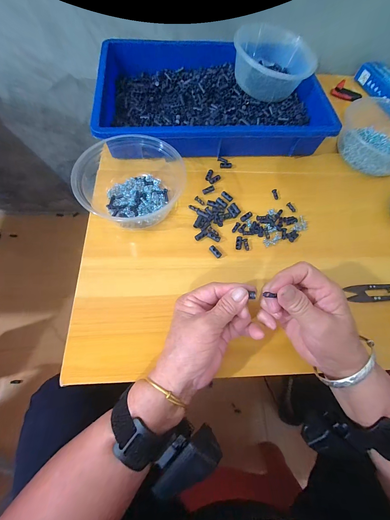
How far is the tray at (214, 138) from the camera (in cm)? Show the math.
Edge pixels: (91, 111), (339, 119)
Actual span ≈ 43.0 cm
Span in pixels = √((339 − 91)² + (119 − 111)²) = 248 px
Focal length ≈ 230 px
Depth = focal length × actual span / span in pixels = 230 × 43.0 / 248 = 39.9 cm
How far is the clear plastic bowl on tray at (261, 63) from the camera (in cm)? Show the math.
Edge pixels: (234, 62), (317, 62)
Actual span ≈ 14.9 cm
Span in pixels = 317 − 234 = 83 px
Depth = focal length × actual span / span in pixels = 230 × 14.9 / 83 = 41.3 cm
